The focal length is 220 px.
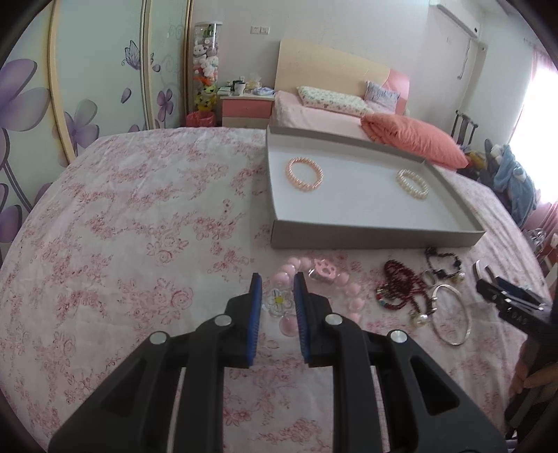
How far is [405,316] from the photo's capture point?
154mm

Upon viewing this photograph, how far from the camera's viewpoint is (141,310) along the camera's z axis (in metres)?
0.130

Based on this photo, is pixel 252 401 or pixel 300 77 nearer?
pixel 252 401

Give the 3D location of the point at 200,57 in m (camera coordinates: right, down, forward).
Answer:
(-0.674, -1.472, 1.330)

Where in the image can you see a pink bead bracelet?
(354, 299)

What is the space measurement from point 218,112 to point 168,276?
6.497 ft

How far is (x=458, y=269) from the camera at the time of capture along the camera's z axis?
19.7 centimetres

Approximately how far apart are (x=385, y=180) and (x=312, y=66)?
1.954m

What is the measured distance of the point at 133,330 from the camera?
0.117 metres

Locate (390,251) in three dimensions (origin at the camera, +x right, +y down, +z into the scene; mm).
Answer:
(118, 26, 204)

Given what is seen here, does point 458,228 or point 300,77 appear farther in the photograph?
point 300,77

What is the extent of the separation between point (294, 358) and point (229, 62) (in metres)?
2.247

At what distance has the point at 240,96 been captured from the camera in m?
1.561

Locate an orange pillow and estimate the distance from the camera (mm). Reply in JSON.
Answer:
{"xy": [414, 139], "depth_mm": 989}

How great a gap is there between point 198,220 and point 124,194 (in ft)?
0.375

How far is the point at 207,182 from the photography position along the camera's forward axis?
24.2cm

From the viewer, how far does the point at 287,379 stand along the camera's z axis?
0.116 meters

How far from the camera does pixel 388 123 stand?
108.5 cm

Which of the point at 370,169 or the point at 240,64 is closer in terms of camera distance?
the point at 370,169
